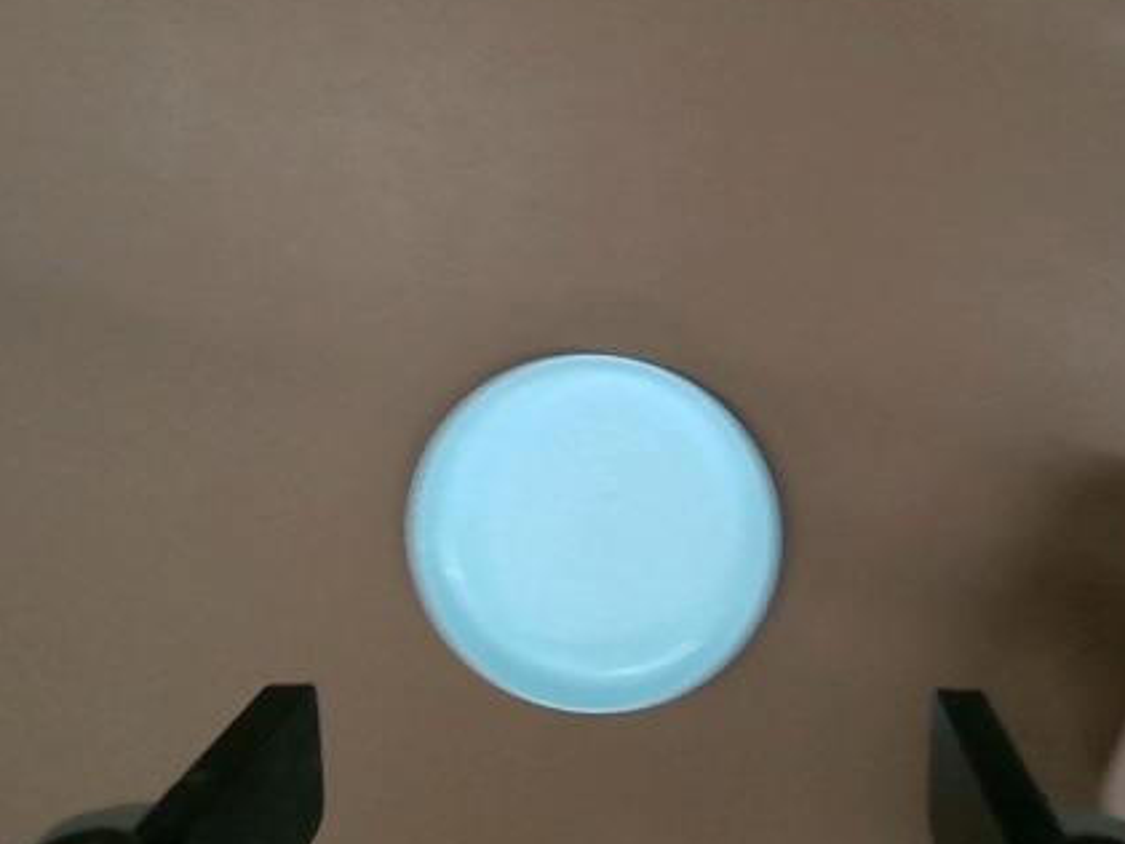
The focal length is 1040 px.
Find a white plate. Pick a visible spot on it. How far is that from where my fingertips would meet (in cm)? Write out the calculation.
Where the fingertips would meet: pixel (625, 747), depth ≈ 16.4 cm
White plate: pixel (594, 519), depth ≈ 53.8 cm
Ahead = object depth - fingertip depth = 53.8 - 16.4 = 37.4 cm
Right of the fingertips ≈ -3.9 cm
Down from the fingertips ≈ 2.2 cm
Distance = sqrt(ahead^2 + right^2 + down^2) = sqrt(37.4^2 + (-3.9)^2 + 2.2^2) = 37.7 cm
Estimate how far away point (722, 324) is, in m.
0.534
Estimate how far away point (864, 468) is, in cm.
53.8
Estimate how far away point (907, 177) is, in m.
0.526
